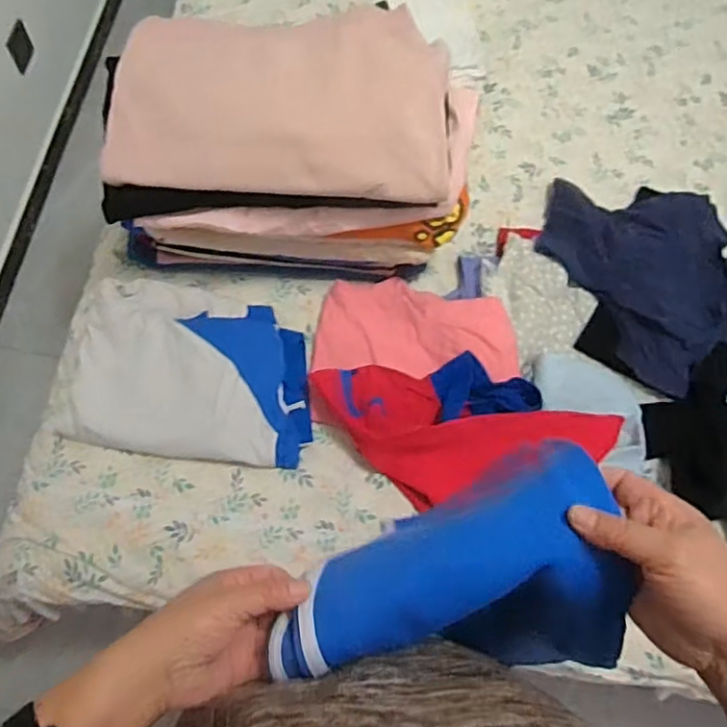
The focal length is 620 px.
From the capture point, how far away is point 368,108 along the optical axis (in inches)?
33.39

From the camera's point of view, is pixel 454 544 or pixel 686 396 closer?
pixel 454 544

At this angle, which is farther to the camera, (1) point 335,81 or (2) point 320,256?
(2) point 320,256

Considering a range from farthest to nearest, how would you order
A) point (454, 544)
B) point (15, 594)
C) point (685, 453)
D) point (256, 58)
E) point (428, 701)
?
point (685, 453) > point (15, 594) > point (256, 58) > point (454, 544) > point (428, 701)

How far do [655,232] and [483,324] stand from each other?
37.5 centimetres

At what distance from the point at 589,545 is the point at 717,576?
2.62 inches

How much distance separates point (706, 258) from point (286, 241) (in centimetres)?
72.2

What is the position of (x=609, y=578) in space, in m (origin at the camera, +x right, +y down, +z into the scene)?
(0.151, 0.134, 0.394)

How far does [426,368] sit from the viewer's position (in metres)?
1.041

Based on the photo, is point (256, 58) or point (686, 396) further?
point (686, 396)

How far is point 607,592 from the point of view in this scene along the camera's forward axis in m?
0.401

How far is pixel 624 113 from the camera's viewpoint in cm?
133.8

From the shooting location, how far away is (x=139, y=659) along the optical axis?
376 millimetres

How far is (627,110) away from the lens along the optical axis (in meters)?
1.339

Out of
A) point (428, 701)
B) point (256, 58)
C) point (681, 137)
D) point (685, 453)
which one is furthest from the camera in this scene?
point (681, 137)

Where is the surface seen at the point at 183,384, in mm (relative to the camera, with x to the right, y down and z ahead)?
(-293, 34, 976)

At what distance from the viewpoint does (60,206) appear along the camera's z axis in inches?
68.45

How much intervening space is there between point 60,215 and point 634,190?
1.487 m

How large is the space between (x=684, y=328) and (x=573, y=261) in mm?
214

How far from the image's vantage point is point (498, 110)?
1296mm

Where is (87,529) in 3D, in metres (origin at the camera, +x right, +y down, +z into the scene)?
(-0.428, 0.257, 0.919)

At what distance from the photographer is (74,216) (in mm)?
1793

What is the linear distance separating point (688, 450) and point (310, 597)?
2.753 ft
